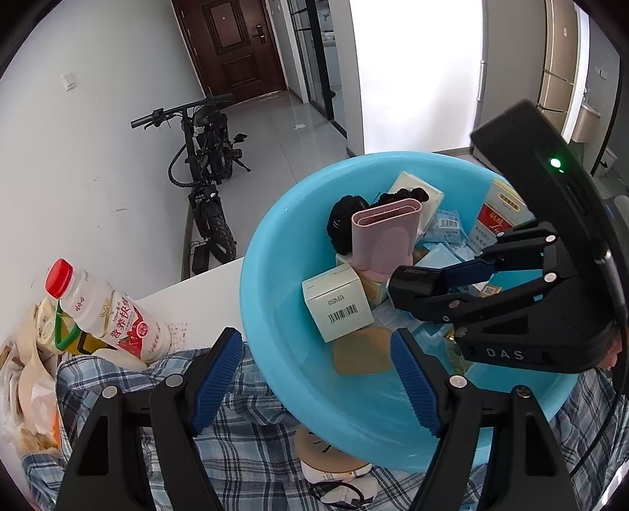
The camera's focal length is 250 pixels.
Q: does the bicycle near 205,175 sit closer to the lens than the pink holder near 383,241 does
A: No.
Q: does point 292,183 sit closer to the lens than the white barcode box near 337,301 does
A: No.
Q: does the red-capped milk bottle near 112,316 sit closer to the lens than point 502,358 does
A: No.
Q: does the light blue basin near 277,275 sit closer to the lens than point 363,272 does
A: Yes.
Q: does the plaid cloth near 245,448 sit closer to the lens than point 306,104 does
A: Yes.
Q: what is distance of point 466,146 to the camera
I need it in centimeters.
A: 155.2 centimeters.
